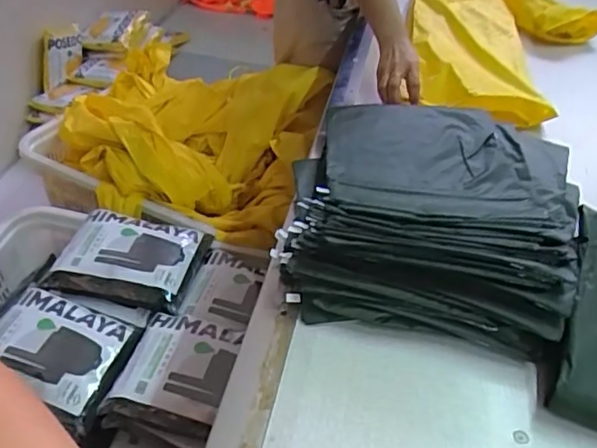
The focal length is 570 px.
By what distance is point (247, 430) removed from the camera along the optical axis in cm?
53.5

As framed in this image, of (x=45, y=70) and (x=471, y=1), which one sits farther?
(x=45, y=70)

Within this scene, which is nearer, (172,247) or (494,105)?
(494,105)

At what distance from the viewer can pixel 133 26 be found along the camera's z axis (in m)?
2.267

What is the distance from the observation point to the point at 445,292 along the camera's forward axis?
62.8cm

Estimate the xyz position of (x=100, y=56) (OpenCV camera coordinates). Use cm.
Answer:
(-79.7, -67.3, 226.4)

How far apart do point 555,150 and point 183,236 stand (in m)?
0.748

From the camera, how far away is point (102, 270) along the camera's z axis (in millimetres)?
1159

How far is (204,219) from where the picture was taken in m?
1.382

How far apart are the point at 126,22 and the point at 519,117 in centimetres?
181.5

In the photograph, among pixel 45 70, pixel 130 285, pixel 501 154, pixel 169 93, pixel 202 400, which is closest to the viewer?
pixel 501 154

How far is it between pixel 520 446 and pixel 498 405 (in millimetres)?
44

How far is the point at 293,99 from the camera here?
149.0 centimetres

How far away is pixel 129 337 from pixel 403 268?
0.673m

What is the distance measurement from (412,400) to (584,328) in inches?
7.56

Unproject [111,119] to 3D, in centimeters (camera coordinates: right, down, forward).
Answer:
(-47.7, -26.8, 144.2)

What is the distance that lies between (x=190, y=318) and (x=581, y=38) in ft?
3.553

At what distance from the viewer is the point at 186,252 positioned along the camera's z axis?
122.7 cm

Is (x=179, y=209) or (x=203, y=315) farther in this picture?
(x=179, y=209)

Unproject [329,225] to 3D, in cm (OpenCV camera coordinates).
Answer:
(3.5, 0.2, 66.1)

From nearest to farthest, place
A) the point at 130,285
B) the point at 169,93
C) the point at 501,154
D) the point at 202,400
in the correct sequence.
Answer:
the point at 501,154, the point at 202,400, the point at 130,285, the point at 169,93

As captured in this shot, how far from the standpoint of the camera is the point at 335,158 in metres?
0.842

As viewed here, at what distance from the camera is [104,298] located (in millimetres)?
1154
